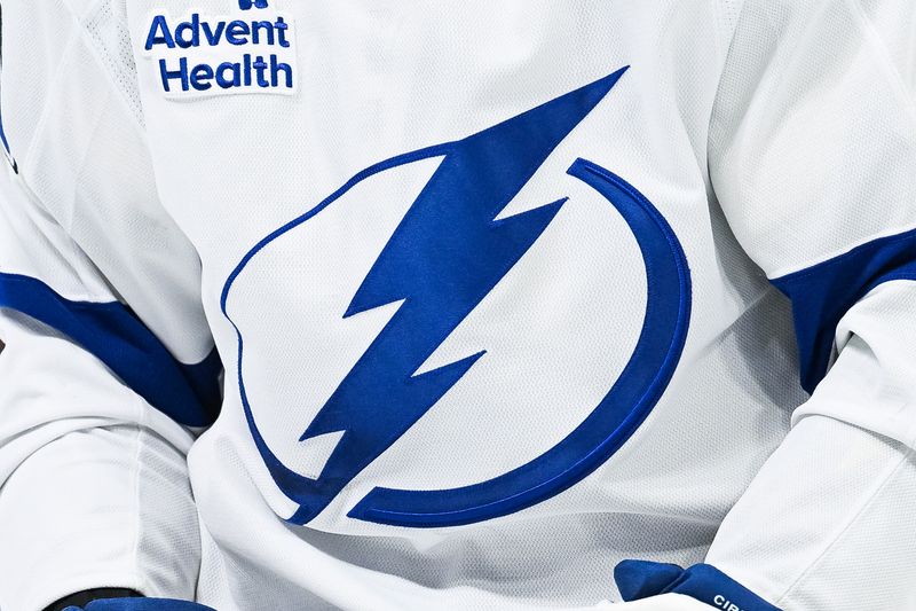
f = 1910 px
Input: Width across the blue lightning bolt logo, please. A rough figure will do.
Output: That'd be about 234 millimeters.
